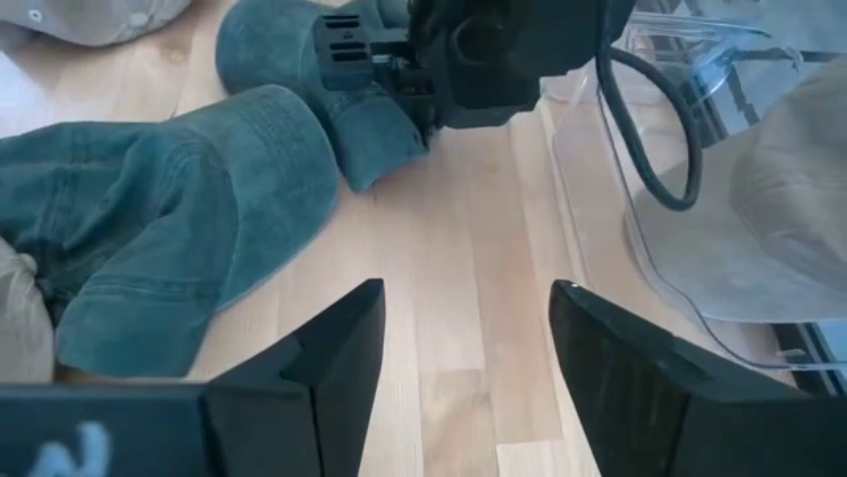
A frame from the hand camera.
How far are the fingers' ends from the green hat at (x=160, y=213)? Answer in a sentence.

From the fingertips, the distance to the green hat at (x=160, y=213) comes to 25.7 cm.

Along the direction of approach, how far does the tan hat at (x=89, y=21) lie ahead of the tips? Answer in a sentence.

The tan hat at (x=89, y=21) lies ahead of the gripper tips, along the gripper axis, by 30.4 cm.

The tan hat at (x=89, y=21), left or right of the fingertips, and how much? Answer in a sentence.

In the left-right direction, the tan hat at (x=89, y=21) is displaced from the claw by 29.1 cm left.

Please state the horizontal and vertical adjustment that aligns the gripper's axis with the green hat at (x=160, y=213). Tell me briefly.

Go 18.5 cm left and 3.0 cm down.

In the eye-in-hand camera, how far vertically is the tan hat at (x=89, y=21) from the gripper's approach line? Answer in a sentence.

Measured in the wrist cam image, the tan hat at (x=89, y=21)'s vertical distance from the end effector's aim line is 9.9 cm up.

